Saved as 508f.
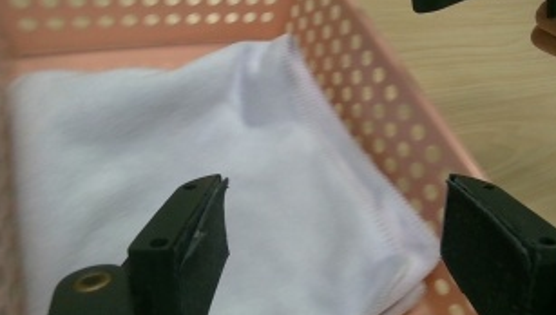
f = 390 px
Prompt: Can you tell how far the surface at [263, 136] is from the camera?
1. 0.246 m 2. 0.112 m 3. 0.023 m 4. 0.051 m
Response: 1. 0.246 m

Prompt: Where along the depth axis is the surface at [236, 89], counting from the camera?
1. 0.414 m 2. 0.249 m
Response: 2. 0.249 m

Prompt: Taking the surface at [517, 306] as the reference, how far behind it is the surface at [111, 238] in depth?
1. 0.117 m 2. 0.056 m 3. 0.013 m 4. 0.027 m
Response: 1. 0.117 m

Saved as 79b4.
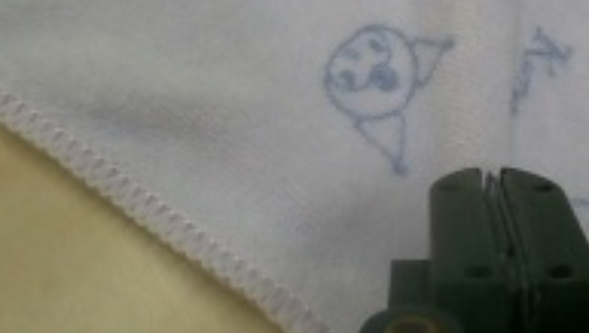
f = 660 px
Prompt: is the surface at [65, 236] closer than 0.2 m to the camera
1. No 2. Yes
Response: 2. Yes

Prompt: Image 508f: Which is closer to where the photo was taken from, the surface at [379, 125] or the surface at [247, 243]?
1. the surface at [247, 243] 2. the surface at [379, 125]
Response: 1. the surface at [247, 243]

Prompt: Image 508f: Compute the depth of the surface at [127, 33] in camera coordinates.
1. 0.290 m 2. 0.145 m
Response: 1. 0.290 m

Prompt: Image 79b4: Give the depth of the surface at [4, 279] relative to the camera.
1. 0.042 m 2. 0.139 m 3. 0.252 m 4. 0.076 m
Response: 2. 0.139 m

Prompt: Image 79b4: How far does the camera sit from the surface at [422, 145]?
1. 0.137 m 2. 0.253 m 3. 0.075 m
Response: 1. 0.137 m

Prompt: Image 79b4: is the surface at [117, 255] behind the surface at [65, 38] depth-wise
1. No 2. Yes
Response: 1. No

